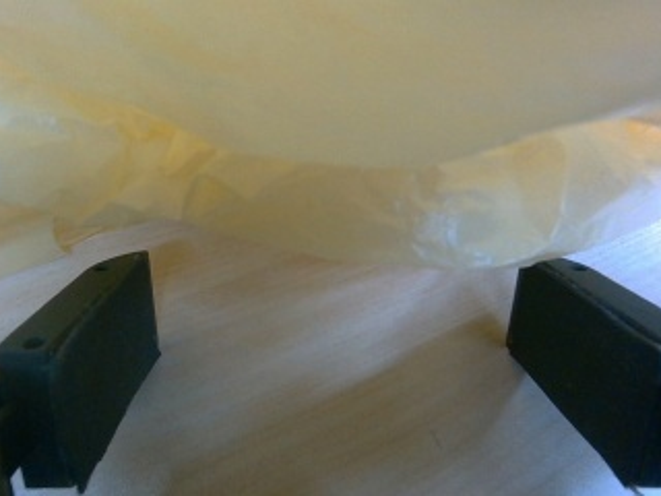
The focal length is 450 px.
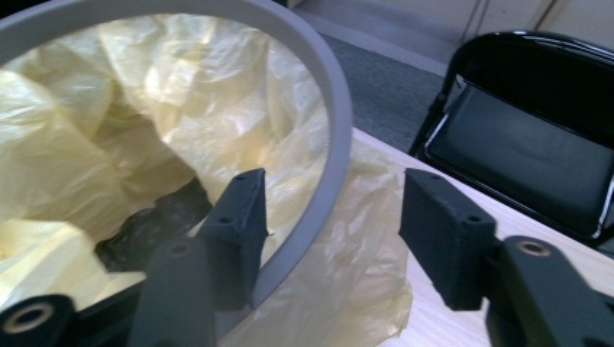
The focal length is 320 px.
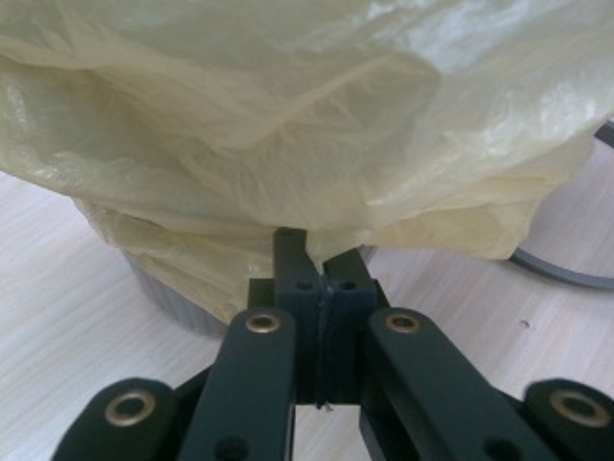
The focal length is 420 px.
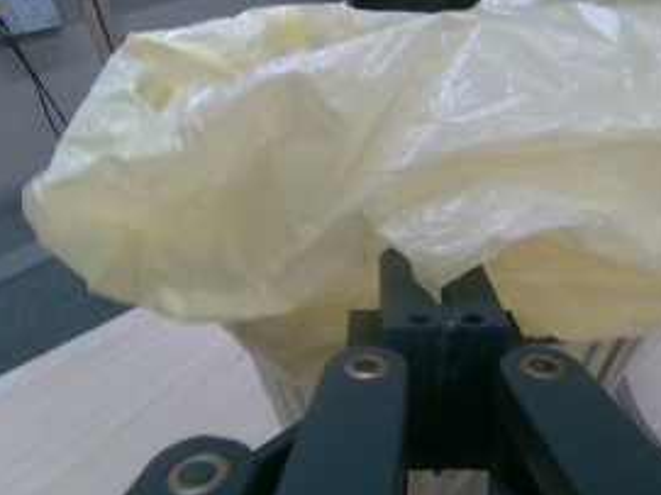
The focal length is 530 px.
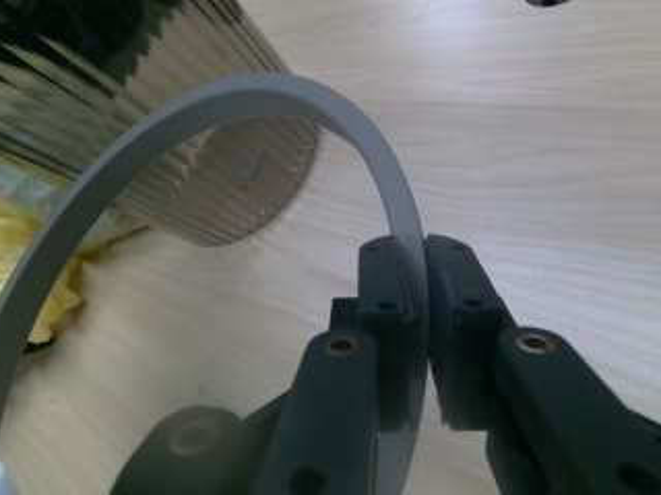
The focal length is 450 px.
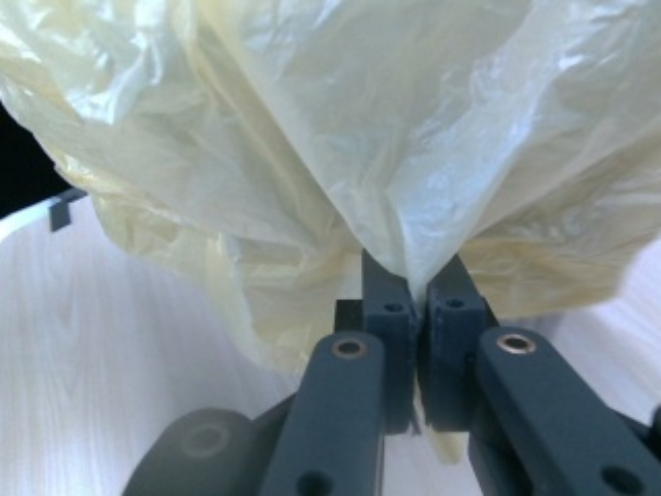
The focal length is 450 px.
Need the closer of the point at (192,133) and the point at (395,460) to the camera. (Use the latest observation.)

The point at (192,133).

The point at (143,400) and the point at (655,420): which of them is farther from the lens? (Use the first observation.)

The point at (143,400).

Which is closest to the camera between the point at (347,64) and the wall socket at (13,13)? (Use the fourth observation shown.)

The point at (347,64).

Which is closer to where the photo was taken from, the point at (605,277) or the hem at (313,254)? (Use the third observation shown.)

The hem at (313,254).

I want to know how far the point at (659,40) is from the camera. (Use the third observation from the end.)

133 millimetres.

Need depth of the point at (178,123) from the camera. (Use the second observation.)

177 millimetres.

